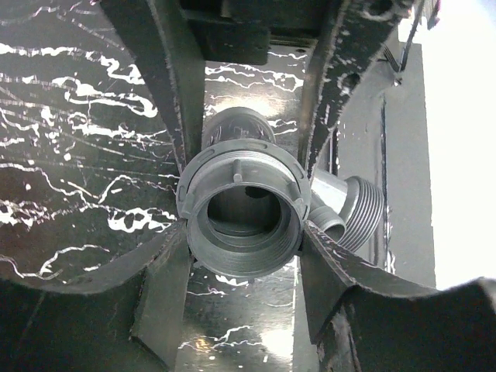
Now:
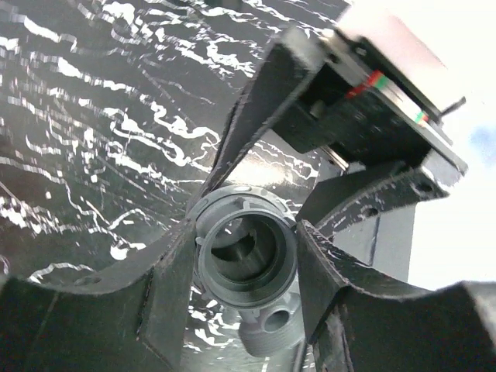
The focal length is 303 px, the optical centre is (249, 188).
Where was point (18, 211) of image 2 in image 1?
[6, 211]
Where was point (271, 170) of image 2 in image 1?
[251, 92]
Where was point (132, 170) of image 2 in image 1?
[103, 136]
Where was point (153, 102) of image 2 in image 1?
[102, 57]
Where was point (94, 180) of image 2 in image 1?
[68, 158]
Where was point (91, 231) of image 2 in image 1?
[82, 210]
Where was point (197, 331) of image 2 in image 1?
[218, 276]
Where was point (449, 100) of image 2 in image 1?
out of view
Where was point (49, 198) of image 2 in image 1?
[29, 189]
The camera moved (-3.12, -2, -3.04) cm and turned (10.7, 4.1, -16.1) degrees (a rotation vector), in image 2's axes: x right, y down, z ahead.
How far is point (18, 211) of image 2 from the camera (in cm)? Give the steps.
In image 1: (6, 211)
Lens distortion: small
Corrected for the turn = (6, 211) rotated by (-10.7, -4.1, 16.1) degrees = (-39, 194)
Shift in x = -39 - 18 = -57 px
Pixels from centre = -39 - 249 = -288 px
Depth = (focal length * move right - pixels from centre * move ahead) / shift = (303 * (-3.12) - (-288) * (-3.04)) / (-57) = (-945.36 - 875.52) / (-57) = -1820.88 / (-57) = 31.9 cm
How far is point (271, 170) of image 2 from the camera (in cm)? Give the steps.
In image 1: (251, 92)
Lens distortion: small
Corrected for the turn = (251, 92) rotated by (-10.7, -4.1, 16.1) degrees = (248, 152)
Shift in x = 248 - 271 = -23 px
Pixels from centre = 248 - 249 = -1 px
Depth = (focal length * move right - pixels from centre * move ahead) / shift = (303 * (-3.12) - (-1) * (-3.04)) / (-23) = (-945.36 - 3.04) / (-23) = -948.4 / (-23) = 41.2 cm
